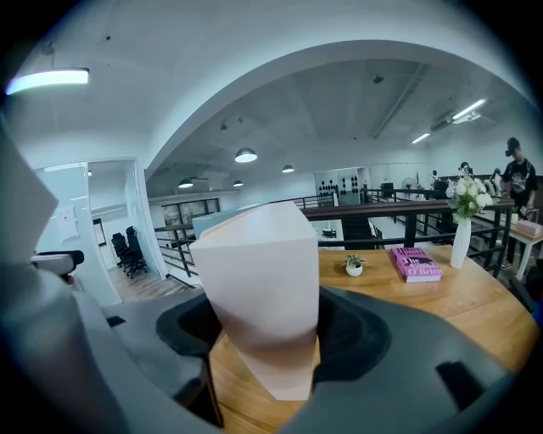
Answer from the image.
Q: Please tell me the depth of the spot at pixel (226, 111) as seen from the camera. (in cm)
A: About 236 cm.
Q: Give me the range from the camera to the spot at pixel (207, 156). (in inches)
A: About 171 in.
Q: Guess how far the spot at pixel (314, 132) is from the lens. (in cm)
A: About 411 cm.
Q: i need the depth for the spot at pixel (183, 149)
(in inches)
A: About 129 in.
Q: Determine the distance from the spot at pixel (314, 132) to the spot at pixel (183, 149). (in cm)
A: About 460 cm.
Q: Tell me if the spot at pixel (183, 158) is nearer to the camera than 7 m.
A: Yes.
